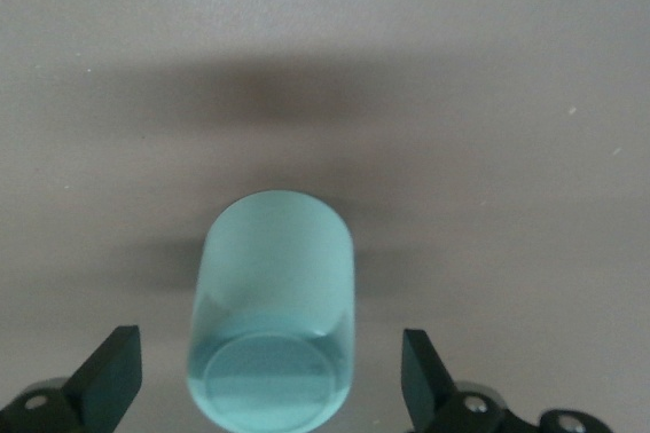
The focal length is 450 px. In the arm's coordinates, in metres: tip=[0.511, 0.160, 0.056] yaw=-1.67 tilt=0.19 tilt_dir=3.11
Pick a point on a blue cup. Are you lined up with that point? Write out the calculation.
Blue cup: at (271, 359)
Where the gripper would land: (276, 339)
Gap right in the picture ≈ -0.001 m
Gap up in the picture ≈ 0.009 m (measured in the arm's xy plane; from this camera angle, the point appears below the landing spot)
Picture right, in the arm's axes = (cos(yaw), sin(yaw)) = (cos(-1.67), sin(-1.67)) = (-0.099, -0.995)
Picture up, in the arm's axes = (-sin(yaw), cos(yaw)) = (0.995, -0.099)
Move = gap right × picture right + gap up × picture up = -0.001 × (-0.099, -0.995) + 0.009 × (0.995, -0.099) = (0.009, 0.000) m
New position = tip + move = (0.511, 0.160) + (0.009, 0.000) = (0.520, 0.160) m
Length of the move = √(0.009² + 0.000²) = 0.009 m
Lined up (within 0.02 m)? 0.009 < 0.02, so yes
